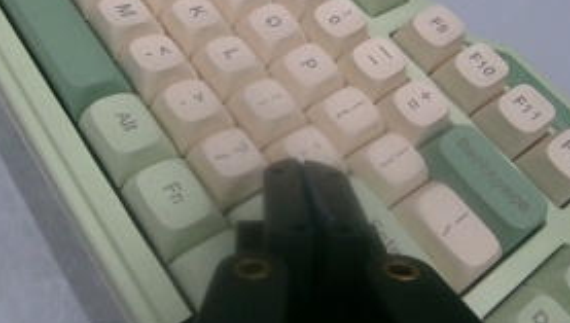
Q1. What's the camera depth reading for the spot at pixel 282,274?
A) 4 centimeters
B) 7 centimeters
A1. B)

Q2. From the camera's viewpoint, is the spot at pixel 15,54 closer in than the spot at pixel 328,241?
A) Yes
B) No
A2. B)

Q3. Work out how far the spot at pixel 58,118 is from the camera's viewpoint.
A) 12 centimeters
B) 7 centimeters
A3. A)

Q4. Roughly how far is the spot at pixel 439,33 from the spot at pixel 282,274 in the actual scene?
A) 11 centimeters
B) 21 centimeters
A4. A)

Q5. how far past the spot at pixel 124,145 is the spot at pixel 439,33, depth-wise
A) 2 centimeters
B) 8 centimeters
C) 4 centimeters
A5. C)

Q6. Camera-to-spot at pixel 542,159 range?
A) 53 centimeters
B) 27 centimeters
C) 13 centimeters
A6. C)

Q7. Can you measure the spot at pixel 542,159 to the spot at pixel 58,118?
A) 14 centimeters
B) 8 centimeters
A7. A)

